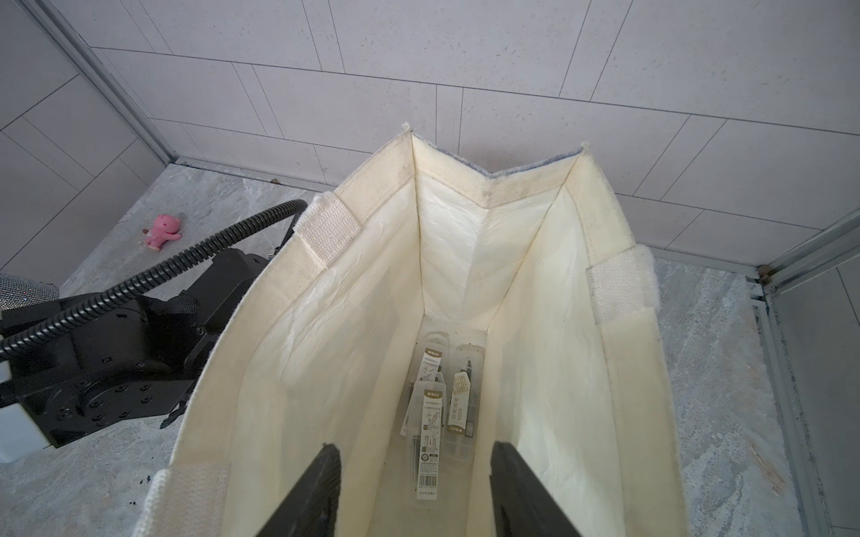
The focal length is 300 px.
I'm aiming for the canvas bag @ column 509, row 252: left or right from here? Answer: Right.
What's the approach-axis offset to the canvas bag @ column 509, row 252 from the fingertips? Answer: 0.210 m.
